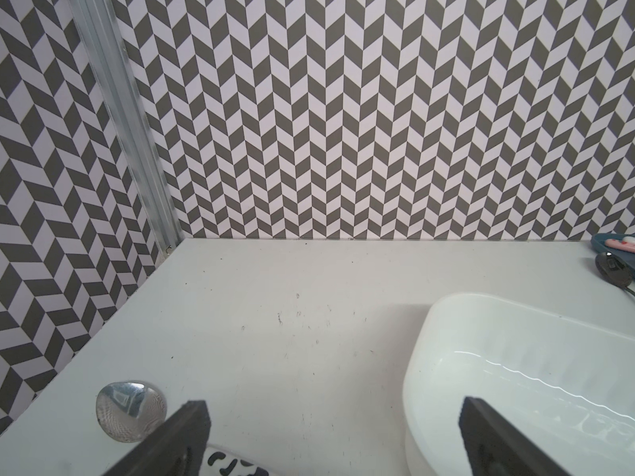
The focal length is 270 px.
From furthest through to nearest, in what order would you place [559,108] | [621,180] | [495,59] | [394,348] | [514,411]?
1. [621,180]
2. [559,108]
3. [495,59]
4. [394,348]
5. [514,411]

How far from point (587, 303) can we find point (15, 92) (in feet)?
2.190

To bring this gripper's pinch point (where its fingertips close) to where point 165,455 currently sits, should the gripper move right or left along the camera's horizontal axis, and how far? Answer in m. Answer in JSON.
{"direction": "left", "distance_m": 0.043}

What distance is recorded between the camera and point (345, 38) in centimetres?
36.0

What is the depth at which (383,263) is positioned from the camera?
39.6cm

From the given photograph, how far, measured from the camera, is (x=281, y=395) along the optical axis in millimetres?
228

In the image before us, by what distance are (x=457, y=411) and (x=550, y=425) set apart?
0.229ft

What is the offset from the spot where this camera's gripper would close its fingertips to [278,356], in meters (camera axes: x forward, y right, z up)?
(0.170, -0.039, -0.057)

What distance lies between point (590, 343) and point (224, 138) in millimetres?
472

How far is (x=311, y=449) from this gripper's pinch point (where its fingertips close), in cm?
13.7

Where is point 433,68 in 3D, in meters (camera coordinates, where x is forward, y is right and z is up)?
(0.376, 0.160, 0.217)

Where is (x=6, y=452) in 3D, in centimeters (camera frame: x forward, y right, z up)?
(19.4, -23.8, -15.3)

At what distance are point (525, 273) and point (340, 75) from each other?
36.9cm

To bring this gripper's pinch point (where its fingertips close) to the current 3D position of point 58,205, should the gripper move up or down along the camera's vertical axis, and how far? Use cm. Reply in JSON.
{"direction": "up", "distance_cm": 8.9}

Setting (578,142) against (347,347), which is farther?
(578,142)

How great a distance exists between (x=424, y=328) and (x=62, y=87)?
45.4 cm

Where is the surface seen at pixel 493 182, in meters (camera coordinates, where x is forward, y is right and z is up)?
(0.446, 0.293, 0.085)

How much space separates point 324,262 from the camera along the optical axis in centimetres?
40.1

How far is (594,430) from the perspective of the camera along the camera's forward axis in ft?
0.650

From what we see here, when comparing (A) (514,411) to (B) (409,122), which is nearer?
(A) (514,411)

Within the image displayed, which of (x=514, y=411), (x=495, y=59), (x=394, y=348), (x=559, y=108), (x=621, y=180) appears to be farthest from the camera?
(x=621, y=180)

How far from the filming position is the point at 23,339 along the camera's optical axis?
25.7 cm

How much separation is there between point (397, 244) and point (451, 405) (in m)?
0.253

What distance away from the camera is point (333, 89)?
0.386 m

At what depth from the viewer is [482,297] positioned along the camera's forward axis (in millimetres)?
236

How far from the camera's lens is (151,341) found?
0.917 feet
